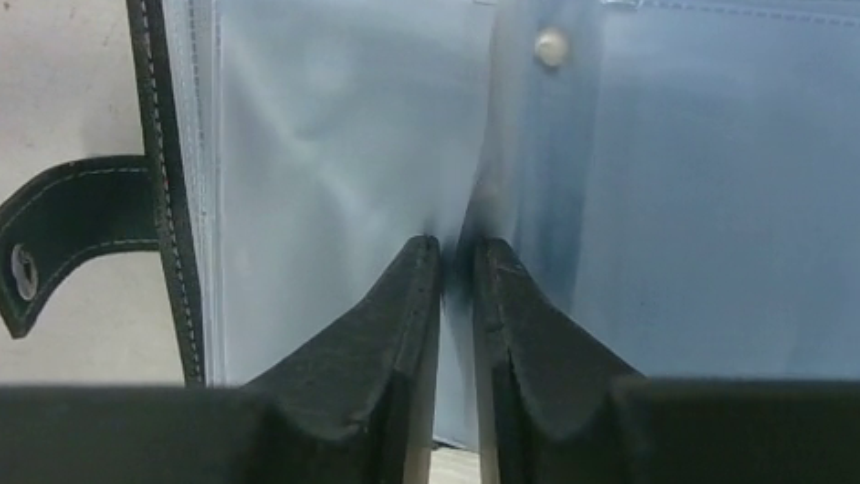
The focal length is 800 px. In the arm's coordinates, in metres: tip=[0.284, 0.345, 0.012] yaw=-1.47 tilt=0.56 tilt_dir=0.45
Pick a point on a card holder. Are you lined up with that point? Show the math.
Card holder: at (780, 232)
Spot straight below the gripper: (460, 237)
Gap right in the image: about 0.058 m
Gap up in the image: about 0.009 m
Image right, in the arm's axes = (cos(yaw), sin(yaw)) = (cos(-1.47), sin(-1.47)) = (0.101, -0.995)
Image up, in the arm's axes = (-sin(yaw), cos(yaw)) = (0.995, 0.101)
Move = gap right * image right + gap up * image up = 0.058 * (0.101, -0.995) + 0.009 * (0.995, 0.101) = (0.015, -0.057) m
Target = tip + move = (0.284, 0.345) + (0.015, -0.057) = (0.299, 0.288) m
Distance to move = sqrt(0.015^2 + (-0.057)^2) = 0.059 m
Lined up (within 0.02 m)? 0.059 >= 0.02, so no
